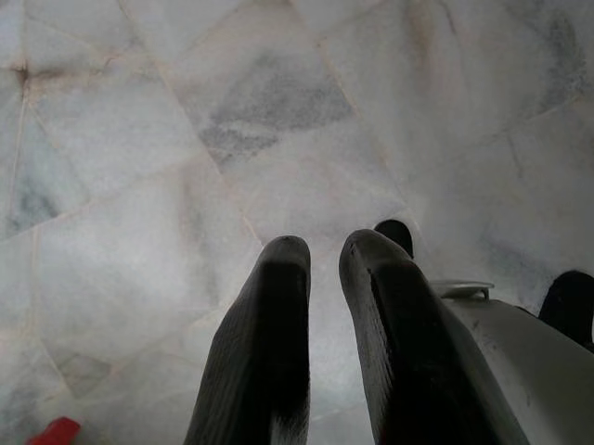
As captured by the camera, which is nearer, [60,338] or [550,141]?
[550,141]

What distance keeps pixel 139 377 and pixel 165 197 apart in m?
0.339

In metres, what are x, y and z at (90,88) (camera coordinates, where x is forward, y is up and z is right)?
(0.679, 0.241, -0.378)

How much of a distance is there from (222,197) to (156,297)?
221 millimetres

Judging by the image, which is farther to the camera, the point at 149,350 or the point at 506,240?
the point at 149,350

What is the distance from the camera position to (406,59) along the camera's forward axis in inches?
24.45

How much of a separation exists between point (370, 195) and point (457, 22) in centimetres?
31.4

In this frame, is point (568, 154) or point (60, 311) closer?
point (568, 154)

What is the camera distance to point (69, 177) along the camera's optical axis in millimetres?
693

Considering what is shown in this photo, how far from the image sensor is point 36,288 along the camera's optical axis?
0.709 m

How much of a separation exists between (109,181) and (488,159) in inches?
25.91

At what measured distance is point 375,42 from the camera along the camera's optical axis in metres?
0.625

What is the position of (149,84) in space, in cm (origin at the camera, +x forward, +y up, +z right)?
(66.6, 24.3, -26.5)

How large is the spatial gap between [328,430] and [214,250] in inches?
14.59

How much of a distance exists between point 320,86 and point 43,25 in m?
0.519

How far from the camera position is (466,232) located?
2.037ft

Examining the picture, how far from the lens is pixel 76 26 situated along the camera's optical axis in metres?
0.676

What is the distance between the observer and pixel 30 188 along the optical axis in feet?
2.302

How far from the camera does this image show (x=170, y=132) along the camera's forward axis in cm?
66.7

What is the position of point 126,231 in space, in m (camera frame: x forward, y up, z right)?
(0.686, -0.018, -0.315)

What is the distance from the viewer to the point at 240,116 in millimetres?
651
